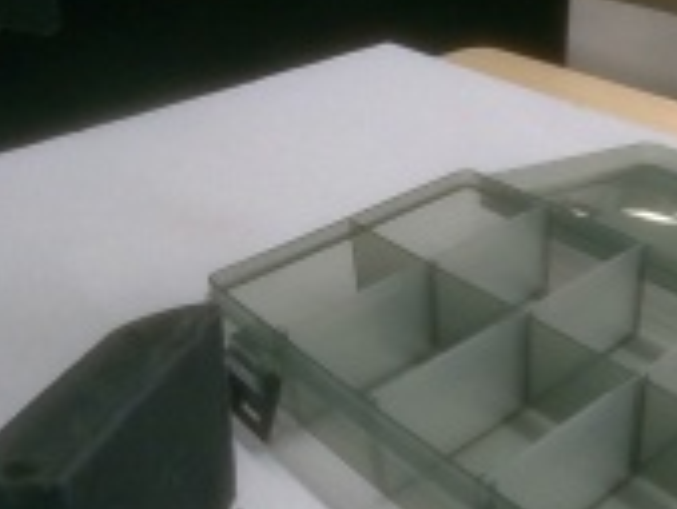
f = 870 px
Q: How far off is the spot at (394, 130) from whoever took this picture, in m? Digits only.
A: 0.538
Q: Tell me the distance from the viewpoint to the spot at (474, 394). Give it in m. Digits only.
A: 0.280
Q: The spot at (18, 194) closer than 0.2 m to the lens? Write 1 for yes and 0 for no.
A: 0
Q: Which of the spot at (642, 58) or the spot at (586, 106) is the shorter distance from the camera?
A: spot at (586, 106)
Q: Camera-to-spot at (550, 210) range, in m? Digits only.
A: 0.346
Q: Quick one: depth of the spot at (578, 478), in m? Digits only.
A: 0.244
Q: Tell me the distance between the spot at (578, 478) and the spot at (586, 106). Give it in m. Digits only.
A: 0.412
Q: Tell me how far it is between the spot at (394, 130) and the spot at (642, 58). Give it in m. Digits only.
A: 1.887
